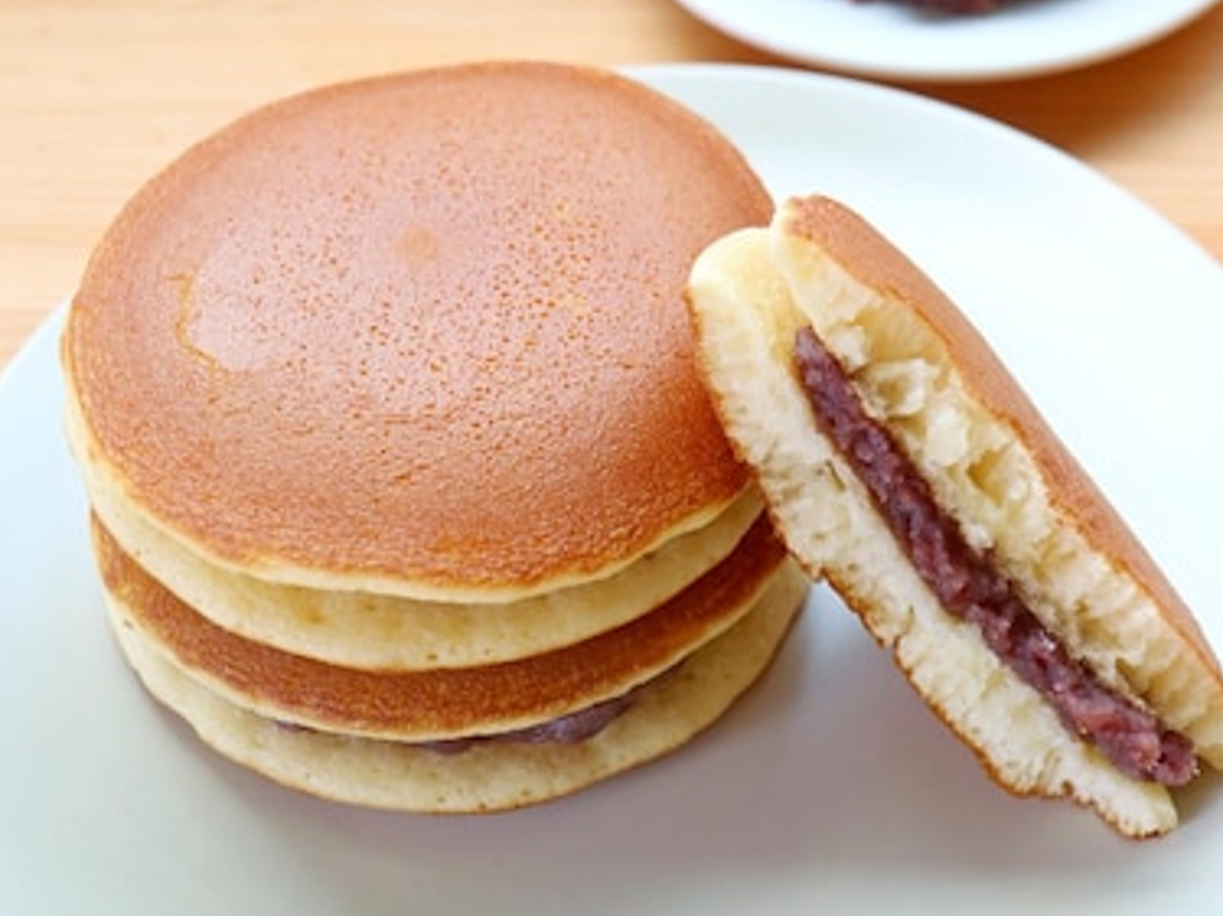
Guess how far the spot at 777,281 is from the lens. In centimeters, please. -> 40.7 cm
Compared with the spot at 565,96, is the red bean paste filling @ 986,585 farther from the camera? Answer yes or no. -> No
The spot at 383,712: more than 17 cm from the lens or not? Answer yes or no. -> Yes
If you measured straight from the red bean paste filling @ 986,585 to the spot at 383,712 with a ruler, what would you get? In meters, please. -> 0.077 m
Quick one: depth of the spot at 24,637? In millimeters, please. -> 435 mm
